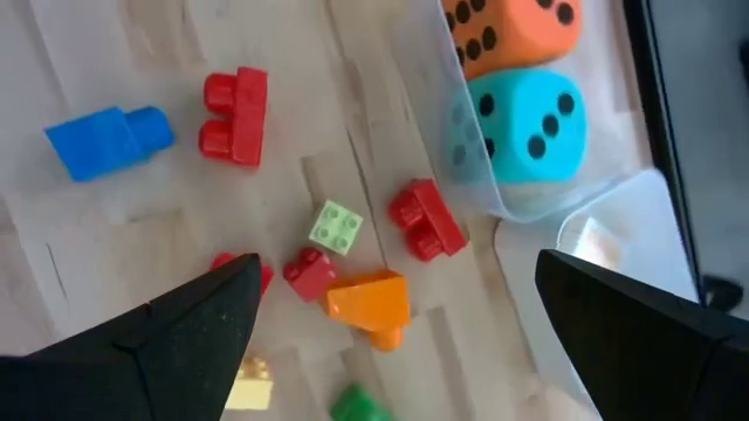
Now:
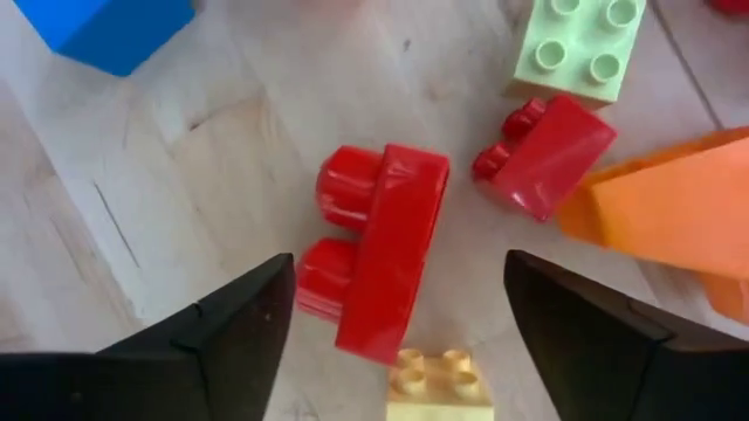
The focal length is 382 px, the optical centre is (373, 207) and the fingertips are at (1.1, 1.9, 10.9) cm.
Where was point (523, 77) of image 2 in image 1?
[312, 239]
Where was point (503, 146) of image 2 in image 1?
[298, 269]
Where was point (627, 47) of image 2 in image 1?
[352, 236]
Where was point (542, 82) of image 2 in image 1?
[319, 242]
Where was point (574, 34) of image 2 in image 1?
[333, 227]
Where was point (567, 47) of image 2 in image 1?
[330, 232]
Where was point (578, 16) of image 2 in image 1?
[336, 221]
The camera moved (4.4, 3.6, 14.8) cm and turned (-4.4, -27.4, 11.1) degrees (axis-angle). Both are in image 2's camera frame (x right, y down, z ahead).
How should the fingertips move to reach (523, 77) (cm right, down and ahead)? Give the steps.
Match in image 1: (312, 239)
Lens distortion: small
Corrected for the turn = (312, 239) rotated by (4.4, 27.4, -11.1) degrees = (503, 203)
Parallax in y = 203 − 77 = 126 px
Pixels from centre = 203 − 207 = -4 px
Depth = (focal length × move down − pixels from centre × move ahead) ÷ parallax = (382 × 3.6 − (-4) × 14.8) ÷ 126 = (1375.2 − (-59.2)) ÷ 126 = 1434.4 ÷ 126 = 11.4 cm
Right of the camera = (x − centre x) × depth ÷ focal length = (523 − 373) × 11.4 ÷ 382 = 4.5 cm
Down from the camera = (y − centre y) × depth ÷ focal length = (77 − 207) × 11.4 ÷ 382 = -3.9 cm
Offset = (right, down, depth) − fingertips = (4.5, -3.9, 11.4) − (1.1, 1.9, 10.9) = (3.4, -5.8, 0.5) cm
Between the fingers? no
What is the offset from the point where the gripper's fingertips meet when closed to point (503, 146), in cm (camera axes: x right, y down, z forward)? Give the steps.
Match in image 1: (298, 269)
Lens distortion: small
Corrected for the turn = (298, 269) rotated by (4.4, 27.4, -11.1) degrees = (494, 235)
Parallax in y = 235 − 146 = 89 px
Pixels from centre = 235 − 207 = 28 px
Depth = (focal length × move down − pixels from centre × move ahead) ÷ parallax = (382 × 3.6 − 28 × 14.8) ÷ 89 = (1375.2 − 414.4) ÷ 89 = 960.8 ÷ 89 = 10.8 cm
Right of the camera = (x − centre x) × depth ÷ focal length = (503 − 373) × 10.8 ÷ 382 = 3.7 cm
Down from the camera = (y − centre y) × depth ÷ focal length = (146 − 207) × 10.8 ÷ 382 = -1.7 cm
Offset = (right, down, depth) − fingertips = (3.7, -1.7, 10.8) − (1.1, 1.9, 10.9) = (2.6, -3.6, -0.1) cm
Between the fingers? no
